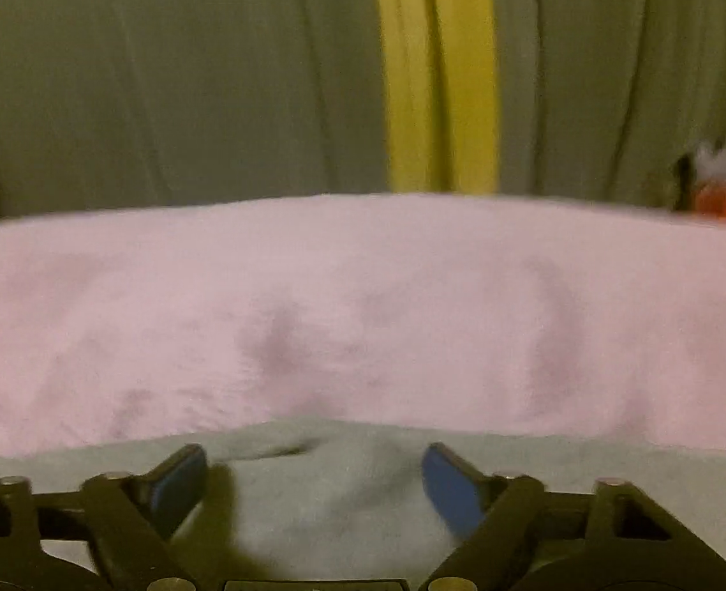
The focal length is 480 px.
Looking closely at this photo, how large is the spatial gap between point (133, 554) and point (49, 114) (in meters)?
1.314

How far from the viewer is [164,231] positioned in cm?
31.0

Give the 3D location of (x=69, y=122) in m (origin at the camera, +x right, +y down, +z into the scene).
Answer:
(-0.732, -0.471, 1.003)

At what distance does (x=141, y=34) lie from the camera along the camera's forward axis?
2.852 ft

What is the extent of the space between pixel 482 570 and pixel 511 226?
0.764ft

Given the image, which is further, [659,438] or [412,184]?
[412,184]

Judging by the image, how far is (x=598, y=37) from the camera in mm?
806

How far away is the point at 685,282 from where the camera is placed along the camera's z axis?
0.219 m

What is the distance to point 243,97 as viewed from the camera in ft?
3.152

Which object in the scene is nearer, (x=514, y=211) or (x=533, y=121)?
(x=514, y=211)

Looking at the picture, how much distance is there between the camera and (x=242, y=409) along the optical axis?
0.176 meters

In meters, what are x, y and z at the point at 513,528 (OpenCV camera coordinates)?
(0.029, 0.041, 0.077)

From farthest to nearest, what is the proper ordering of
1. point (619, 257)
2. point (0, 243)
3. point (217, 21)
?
point (217, 21) > point (0, 243) > point (619, 257)

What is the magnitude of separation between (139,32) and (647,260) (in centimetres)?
106.7

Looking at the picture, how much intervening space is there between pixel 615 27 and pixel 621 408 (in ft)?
3.210

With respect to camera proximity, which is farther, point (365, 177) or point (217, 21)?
point (365, 177)

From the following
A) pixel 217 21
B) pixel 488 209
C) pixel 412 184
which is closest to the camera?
pixel 488 209

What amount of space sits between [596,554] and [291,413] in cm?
12.8

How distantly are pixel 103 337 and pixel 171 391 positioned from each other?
0.220 ft

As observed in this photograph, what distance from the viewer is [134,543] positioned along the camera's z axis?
0.217 feet

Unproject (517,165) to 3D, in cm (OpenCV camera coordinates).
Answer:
(34.6, -29.3, 100.0)

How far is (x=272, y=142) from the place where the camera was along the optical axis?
1021 millimetres

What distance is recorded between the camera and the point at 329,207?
1.005 feet
